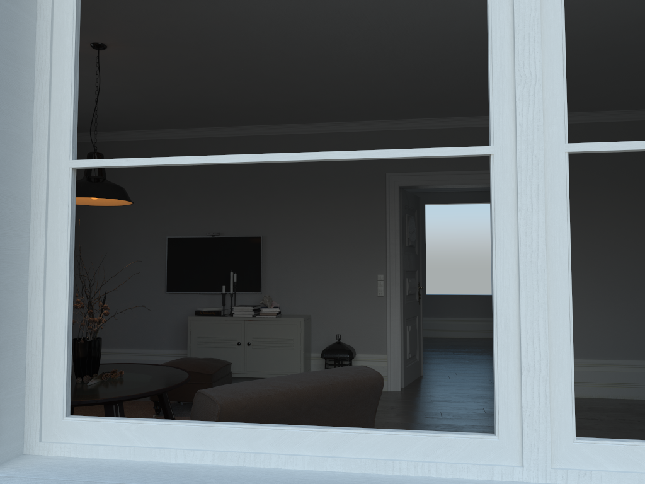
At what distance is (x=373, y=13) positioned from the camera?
3.34 m

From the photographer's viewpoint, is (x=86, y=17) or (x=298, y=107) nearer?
(x=86, y=17)

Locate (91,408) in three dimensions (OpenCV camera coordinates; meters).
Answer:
(-2.01, 1.47, 4.85)

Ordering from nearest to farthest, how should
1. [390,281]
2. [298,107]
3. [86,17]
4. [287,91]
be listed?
1. [86,17]
2. [287,91]
3. [298,107]
4. [390,281]

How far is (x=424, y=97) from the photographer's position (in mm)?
4956

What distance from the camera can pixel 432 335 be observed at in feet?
33.1

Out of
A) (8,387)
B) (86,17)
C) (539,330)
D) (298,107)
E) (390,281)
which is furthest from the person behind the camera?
(390,281)

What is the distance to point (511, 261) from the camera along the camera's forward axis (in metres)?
1.17

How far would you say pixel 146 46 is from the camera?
383 centimetres

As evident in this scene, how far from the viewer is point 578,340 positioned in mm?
5377

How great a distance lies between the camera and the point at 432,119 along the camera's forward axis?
18.5 ft

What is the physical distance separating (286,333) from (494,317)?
4.25 meters

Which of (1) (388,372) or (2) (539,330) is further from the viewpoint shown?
(1) (388,372)

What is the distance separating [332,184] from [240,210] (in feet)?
3.37

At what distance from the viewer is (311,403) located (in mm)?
2079

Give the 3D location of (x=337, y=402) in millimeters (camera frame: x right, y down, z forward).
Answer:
(57, 637, 2170)

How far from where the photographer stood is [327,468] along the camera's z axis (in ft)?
3.91

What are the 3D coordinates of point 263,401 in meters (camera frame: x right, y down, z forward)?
(-0.20, 0.56, 1.94)

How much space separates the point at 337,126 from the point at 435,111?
103 centimetres

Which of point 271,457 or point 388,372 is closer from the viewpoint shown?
point 271,457

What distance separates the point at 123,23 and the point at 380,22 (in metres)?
1.59

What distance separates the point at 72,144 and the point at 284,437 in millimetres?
846

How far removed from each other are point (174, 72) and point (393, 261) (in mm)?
2763
